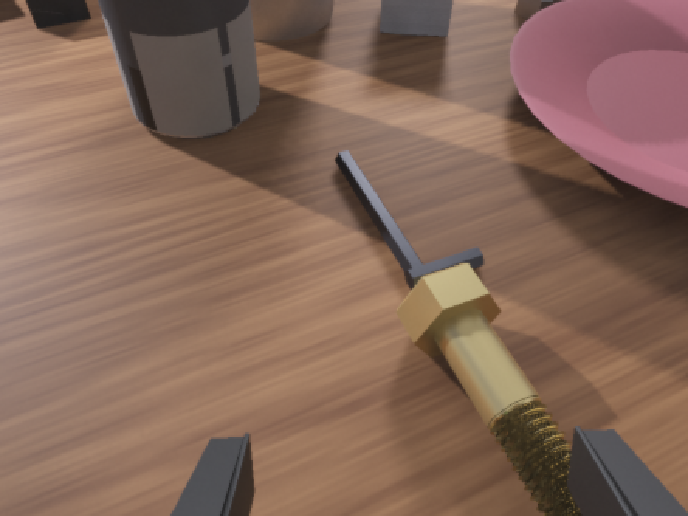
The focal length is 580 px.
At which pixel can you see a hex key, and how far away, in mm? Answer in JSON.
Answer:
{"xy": [391, 230], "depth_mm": 196}

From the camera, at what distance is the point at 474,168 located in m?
0.228

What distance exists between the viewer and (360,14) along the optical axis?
1.005 feet

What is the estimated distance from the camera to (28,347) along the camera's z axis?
17.3cm

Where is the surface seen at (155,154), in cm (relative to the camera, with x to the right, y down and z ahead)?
(-7.4, -4.1, 23.0)

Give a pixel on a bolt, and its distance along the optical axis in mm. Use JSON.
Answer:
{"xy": [496, 389], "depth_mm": 144}

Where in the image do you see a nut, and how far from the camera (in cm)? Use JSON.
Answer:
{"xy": [538, 0], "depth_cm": 29.6}

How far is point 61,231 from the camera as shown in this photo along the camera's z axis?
0.664ft

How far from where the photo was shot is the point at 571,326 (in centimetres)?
18.0

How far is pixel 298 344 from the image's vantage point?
0.174 metres

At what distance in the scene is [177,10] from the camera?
0.628 feet

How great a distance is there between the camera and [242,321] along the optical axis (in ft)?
0.588

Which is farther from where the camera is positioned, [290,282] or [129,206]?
[129,206]

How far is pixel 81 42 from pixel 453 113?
0.181 metres

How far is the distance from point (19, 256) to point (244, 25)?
0.112 m

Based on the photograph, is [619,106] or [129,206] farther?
[619,106]

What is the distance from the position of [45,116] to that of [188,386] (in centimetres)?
14.7

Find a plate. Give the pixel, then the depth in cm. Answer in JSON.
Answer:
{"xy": [653, 92], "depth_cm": 25.8}

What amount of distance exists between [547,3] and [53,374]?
28.1cm

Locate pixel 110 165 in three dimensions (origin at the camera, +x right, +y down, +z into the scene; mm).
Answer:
(-89, -36, 225)
